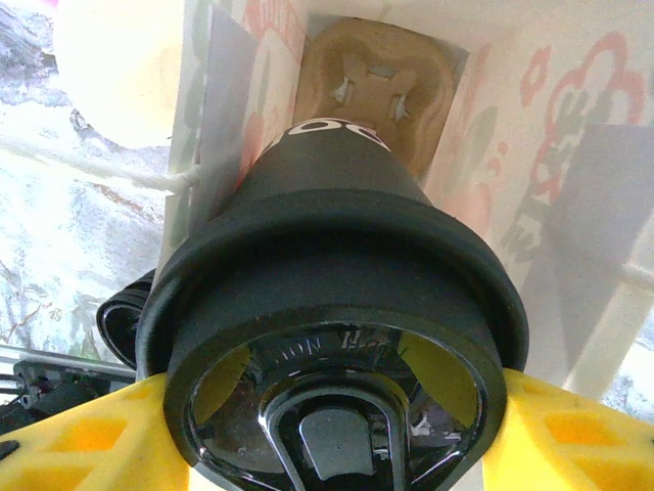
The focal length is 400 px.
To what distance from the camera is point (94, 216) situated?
0.419m

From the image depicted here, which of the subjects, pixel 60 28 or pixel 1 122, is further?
pixel 1 122

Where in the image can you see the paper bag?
(531, 153)

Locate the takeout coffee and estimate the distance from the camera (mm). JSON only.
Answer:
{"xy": [337, 276], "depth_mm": 66}

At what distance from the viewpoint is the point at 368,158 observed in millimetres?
110

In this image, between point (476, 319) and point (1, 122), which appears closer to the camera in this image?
point (476, 319)

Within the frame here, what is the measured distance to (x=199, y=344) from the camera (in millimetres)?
67

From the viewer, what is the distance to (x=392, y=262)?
0.231ft

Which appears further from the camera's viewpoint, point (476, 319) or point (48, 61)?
point (48, 61)

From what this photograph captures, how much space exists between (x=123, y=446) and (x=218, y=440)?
0.87 inches

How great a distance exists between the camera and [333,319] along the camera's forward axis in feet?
0.209

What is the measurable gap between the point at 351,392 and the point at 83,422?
4.9 cm

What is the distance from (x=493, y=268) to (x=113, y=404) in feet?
0.253

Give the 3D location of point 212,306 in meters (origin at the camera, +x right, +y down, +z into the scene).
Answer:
(-0.021, 0.011, 0.071)

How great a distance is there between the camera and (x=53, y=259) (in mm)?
446

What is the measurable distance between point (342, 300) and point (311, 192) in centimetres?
2.1

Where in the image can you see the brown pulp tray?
(373,82)

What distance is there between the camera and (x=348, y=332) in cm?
6.9

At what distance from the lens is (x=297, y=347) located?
2.81 inches

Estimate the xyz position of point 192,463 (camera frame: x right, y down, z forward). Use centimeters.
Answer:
(-2.9, 4.7, 8.6)
